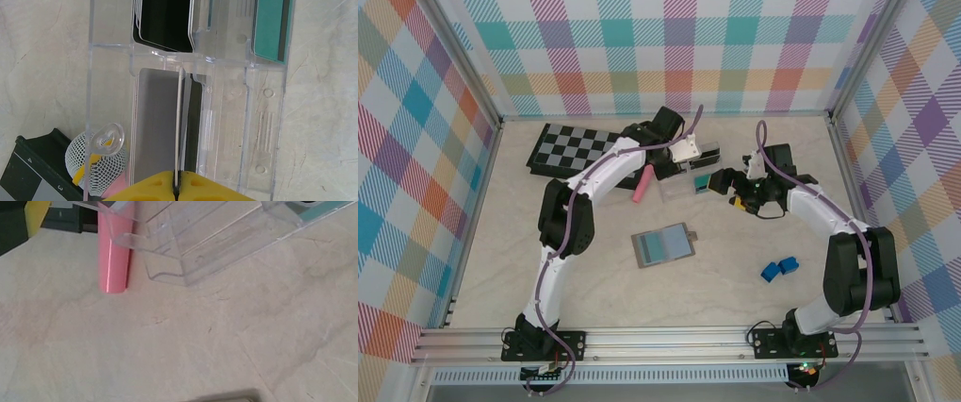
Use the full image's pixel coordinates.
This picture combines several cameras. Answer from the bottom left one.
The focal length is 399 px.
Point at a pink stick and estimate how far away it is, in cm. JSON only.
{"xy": [114, 249], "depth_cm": 30.9}
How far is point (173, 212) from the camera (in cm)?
28.2
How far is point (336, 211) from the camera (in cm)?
19.3
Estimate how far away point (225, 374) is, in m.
0.260
